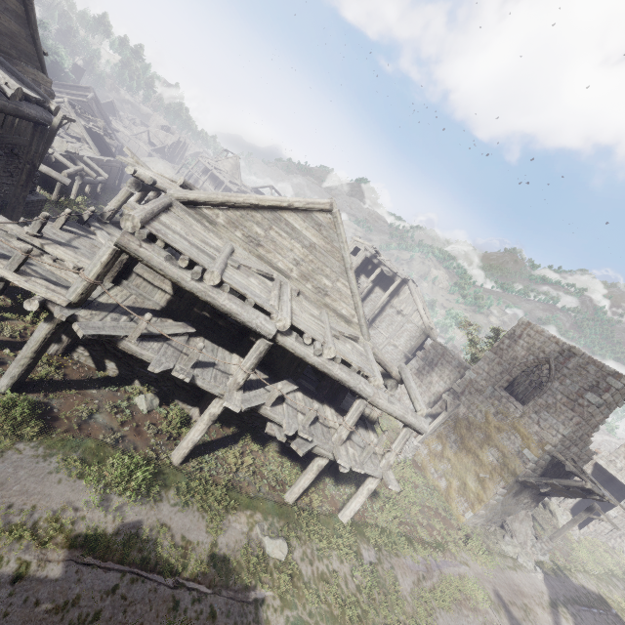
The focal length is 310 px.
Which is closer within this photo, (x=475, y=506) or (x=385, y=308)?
(x=475, y=506)

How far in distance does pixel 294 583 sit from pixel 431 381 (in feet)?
60.0

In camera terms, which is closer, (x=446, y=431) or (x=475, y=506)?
(x=475, y=506)

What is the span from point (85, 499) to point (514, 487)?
19.8 meters

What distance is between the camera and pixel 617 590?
2175 cm

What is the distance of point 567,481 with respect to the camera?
1541 cm

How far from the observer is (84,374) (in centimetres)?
984

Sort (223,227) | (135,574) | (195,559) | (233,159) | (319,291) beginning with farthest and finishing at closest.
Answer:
1. (233,159)
2. (319,291)
3. (223,227)
4. (195,559)
5. (135,574)

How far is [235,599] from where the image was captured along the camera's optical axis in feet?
24.1

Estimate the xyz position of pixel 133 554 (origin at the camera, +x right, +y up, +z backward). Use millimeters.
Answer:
(-3864, -5212, -6738)

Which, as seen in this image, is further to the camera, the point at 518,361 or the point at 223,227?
the point at 518,361

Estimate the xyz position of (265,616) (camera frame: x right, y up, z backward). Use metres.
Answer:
(-1.13, -7.24, -7.43)

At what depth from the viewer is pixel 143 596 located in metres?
6.27

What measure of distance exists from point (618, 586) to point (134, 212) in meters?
37.3

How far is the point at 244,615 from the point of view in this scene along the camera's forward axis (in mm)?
7172

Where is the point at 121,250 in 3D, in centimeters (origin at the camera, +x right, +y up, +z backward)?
(-464, 151, -760)

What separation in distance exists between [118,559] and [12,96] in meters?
12.6

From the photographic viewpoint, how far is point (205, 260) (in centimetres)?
842

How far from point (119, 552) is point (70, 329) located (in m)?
6.32

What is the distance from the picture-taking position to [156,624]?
6059 mm

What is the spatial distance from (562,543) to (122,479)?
102 feet

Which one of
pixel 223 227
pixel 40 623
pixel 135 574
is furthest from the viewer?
pixel 223 227

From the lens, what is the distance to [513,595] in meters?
14.5
